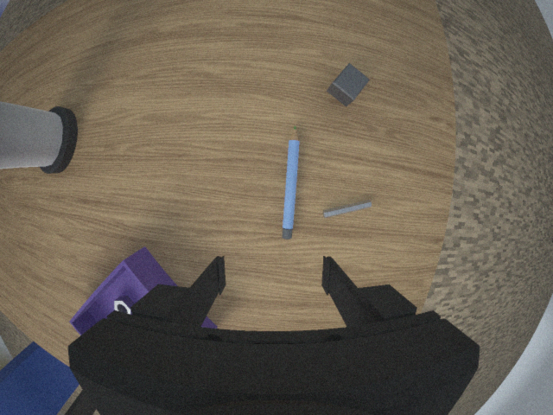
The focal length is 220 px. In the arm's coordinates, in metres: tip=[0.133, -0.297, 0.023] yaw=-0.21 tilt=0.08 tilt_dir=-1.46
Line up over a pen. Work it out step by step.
Pen: at (290, 186)
Spot straight below the gripper: (271, 239)
Error right in the picture ≈ 0.016 m
Error up in the picture ≈ 0.053 m
Picture right, in the arm's axes = (cos(yaw), sin(yaw)) = (cos(-0.21), sin(-0.21)) = (0.978, -0.208)
Picture up, in the arm's axes = (-sin(yaw), cos(yaw)) = (0.208, 0.978)
Move = error right · picture right + error up · picture up = 0.016 · (0.978, -0.208) + 0.053 · (0.208, 0.978) = (0.027, 0.049) m
Goal = tip + move = (0.133, -0.297) + (0.027, 0.049) = (0.160, -0.248) m
Distance to move = √(0.027² + 0.049²) = 0.056 m
Lined up before moving (within 0.02 m)? 0.056 ≥ 0.02, so no
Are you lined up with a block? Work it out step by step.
Block: at (347, 85)
Spot straight below the gripper: (271, 239)
Error right in the picture ≈ 0.067 m
Error up in the picture ≈ 0.147 m
Picture right, in the arm's axes = (cos(yaw), sin(yaw)) = (cos(-0.21), sin(-0.21)) = (0.978, -0.208)
Picture up, in the arm's axes = (-sin(yaw), cos(yaw)) = (0.208, 0.978)
Move = error right · picture right + error up · picture up = 0.067 · (0.978, -0.208) + 0.147 · (0.208, 0.978) = (0.096, 0.130) m
Goal = tip + move = (0.133, -0.297) + (0.096, 0.130) = (0.229, -0.167) m
Distance to move = √(0.096² + 0.130²) = 0.162 m
Lined up (within 0.02 m)? 0.162 ≥ 0.02, so no
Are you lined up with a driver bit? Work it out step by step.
Driver bit: at (346, 208)
Spot straight below the gripper: (271, 239)
Error right in the picture ≈ 0.071 m
Error up in the picture ≈ 0.031 m
Picture right, in the arm's axes = (cos(yaw), sin(yaw)) = (cos(-0.21), sin(-0.21)) = (0.978, -0.208)
Picture up, in the arm's axes = (-sin(yaw), cos(yaw)) = (0.208, 0.978)
Move = error right · picture right + error up · picture up = 0.071 · (0.978, -0.208) + 0.031 · (0.208, 0.978) = (0.076, 0.016) m
Goal = tip + move = (0.133, -0.297) + (0.076, 0.016) = (0.209, -0.281) m
Distance to move = √(0.076² + 0.016²) = 0.078 m
Lined up (within 0.02 m)? 0.078 ≥ 0.02, so no
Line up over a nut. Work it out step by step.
Nut: at (125, 302)
Spot straight below the gripper: (271, 239)
Error right in the picture ≈ -0.179 m
Error up in the picture ≈ -0.082 m
Picture right, in the arm's axes = (cos(yaw), sin(yaw)) = (cos(-0.21), sin(-0.21)) = (0.978, -0.208)
Picture up, in the arm's axes = (-sin(yaw), cos(yaw)) = (0.208, 0.978)
Move = error right · picture right + error up · picture up = -0.179 · (0.978, -0.208) + (-0.082) · (0.208, 0.978) = (-0.192, -0.043) m
Goal = tip + move = (0.133, -0.297) + (-0.192, -0.043) = (-0.059, -0.340) m
Distance to move = √((-0.192)² + (-0.043)²) = 0.197 m
Lined up before moving (within 0.02 m)? 0.197 ≥ 0.02, so no
